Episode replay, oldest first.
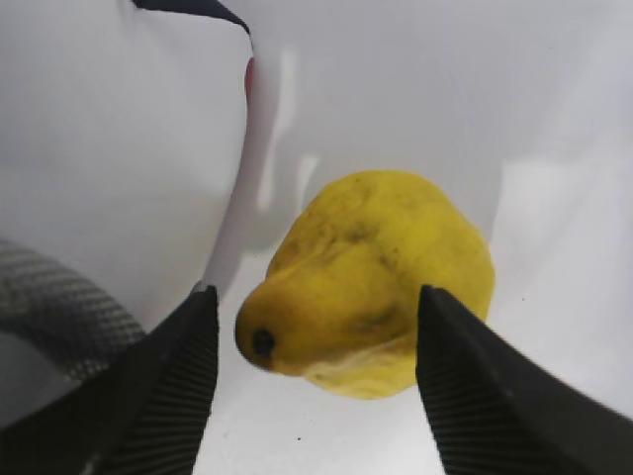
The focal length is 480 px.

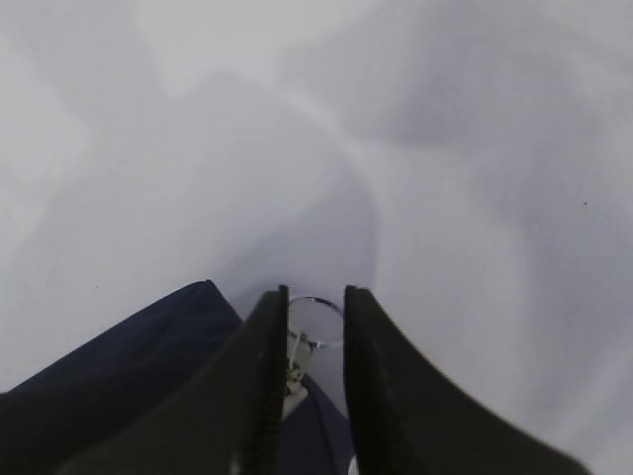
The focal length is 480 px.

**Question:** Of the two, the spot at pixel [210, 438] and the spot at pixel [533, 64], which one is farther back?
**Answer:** The spot at pixel [533, 64].

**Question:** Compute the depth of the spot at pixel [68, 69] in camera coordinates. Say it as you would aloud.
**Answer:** Thirty-eight centimetres.

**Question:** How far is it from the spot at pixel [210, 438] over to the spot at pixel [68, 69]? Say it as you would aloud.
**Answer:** Thirty-nine centimetres.

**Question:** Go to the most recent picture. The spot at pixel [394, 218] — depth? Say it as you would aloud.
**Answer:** Twenty-eight centimetres.

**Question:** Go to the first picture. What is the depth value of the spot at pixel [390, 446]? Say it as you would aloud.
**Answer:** Nineteen centimetres.

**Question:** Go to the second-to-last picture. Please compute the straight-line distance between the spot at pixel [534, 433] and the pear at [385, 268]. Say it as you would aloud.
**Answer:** Six centimetres.

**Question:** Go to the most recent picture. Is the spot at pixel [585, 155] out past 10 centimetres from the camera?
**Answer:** Yes.

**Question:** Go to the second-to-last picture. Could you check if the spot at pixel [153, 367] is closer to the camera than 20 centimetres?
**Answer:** Yes.

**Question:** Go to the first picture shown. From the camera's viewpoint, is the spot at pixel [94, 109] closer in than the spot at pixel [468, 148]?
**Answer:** Yes.

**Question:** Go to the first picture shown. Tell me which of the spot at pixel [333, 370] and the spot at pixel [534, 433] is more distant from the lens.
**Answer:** The spot at pixel [333, 370].

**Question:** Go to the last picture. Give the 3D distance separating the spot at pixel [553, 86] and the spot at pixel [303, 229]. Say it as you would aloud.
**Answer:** Sixteen centimetres.

